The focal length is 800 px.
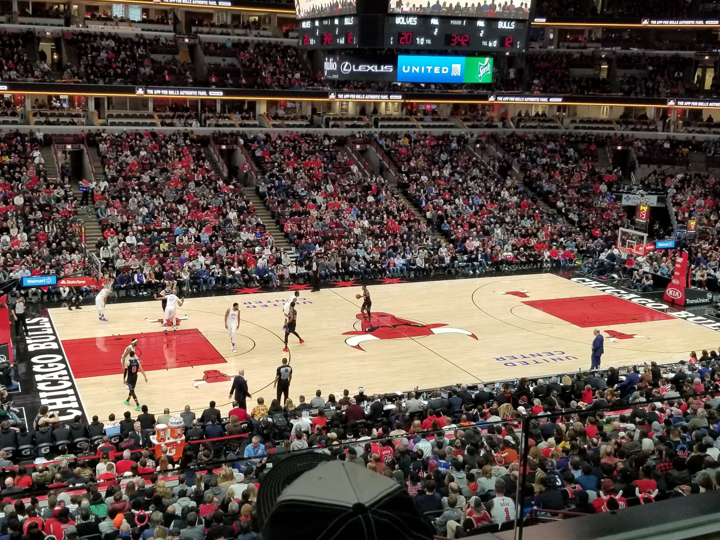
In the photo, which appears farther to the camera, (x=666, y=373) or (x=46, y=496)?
(x=666, y=373)

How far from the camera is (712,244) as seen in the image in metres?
35.5

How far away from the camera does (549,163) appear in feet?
148

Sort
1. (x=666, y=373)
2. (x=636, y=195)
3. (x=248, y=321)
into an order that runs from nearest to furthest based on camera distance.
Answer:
(x=666, y=373) → (x=248, y=321) → (x=636, y=195)

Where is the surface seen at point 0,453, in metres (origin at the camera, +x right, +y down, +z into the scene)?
(-6.17, 3.15, 13.62)

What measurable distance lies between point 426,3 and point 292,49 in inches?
1118

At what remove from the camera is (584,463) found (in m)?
4.89

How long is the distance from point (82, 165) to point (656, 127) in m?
33.6

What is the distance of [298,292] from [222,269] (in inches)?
119

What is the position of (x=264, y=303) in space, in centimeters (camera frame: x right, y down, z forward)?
(-336, 118, 2797)

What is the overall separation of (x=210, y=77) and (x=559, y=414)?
42174 mm

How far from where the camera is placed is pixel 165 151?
37817mm

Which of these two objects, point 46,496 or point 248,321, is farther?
point 248,321

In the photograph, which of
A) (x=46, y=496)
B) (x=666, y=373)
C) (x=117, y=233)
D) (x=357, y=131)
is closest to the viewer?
(x=46, y=496)

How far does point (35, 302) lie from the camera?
2670 cm

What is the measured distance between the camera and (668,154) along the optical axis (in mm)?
47697

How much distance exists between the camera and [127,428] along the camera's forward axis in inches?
554

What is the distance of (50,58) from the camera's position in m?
42.7

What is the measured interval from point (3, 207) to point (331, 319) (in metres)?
14.4

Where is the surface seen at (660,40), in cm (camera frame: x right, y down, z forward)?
(1960, -1503, 5272)

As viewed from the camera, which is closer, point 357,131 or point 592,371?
point 592,371

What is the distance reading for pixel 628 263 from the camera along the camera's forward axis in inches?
1309

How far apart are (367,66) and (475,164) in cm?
2351
